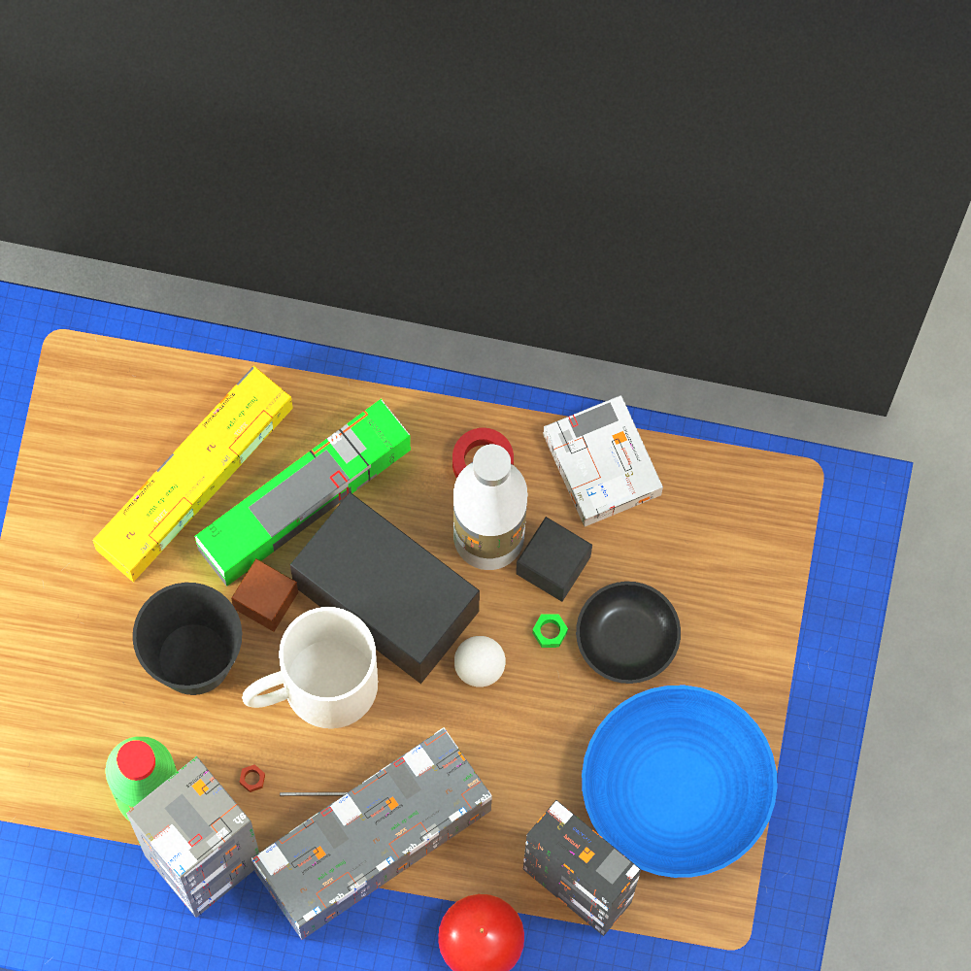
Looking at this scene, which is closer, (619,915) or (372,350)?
(619,915)

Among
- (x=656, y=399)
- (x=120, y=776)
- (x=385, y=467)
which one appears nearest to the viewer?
(x=120, y=776)

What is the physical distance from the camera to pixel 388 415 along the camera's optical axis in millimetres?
3263

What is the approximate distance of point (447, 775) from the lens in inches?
124.51

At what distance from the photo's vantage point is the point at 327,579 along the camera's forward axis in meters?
3.20

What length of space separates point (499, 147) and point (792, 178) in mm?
272

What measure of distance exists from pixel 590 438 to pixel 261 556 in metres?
0.29

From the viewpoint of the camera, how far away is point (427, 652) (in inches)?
125.24

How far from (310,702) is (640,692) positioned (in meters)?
0.28

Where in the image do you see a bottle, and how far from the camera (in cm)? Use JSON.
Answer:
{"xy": [137, 770], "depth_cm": 307.6}

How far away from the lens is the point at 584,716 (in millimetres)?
3247

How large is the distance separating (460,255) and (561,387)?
0.28 metres

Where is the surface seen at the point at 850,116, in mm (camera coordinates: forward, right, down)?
(3269, 307, -311)

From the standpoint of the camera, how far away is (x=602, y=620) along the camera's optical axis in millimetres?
3264

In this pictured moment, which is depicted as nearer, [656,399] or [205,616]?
[205,616]

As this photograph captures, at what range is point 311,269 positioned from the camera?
3.97m

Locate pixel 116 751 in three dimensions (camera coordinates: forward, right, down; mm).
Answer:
(3118, -296, 213)

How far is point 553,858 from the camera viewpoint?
120.33 inches
